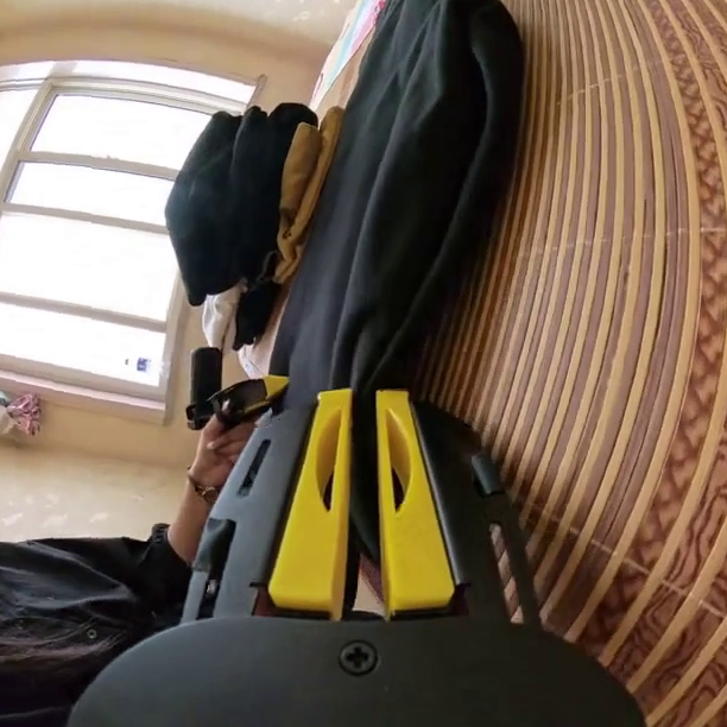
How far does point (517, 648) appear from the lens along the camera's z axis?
38 millimetres

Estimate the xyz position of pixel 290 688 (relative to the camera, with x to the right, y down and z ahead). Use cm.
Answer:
(-1.1, 4.8, 3.4)

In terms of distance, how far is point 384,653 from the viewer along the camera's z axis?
0.039m

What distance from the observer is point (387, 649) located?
0.132 ft

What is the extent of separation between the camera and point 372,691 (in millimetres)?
34

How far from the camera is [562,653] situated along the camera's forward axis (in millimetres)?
36

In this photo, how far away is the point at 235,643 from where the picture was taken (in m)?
0.040

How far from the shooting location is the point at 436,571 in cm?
5.9

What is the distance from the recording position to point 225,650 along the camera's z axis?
3.8 centimetres

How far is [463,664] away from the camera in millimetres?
37

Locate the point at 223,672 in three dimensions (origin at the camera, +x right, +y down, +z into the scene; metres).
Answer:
(-0.022, 0.047, 0.035)
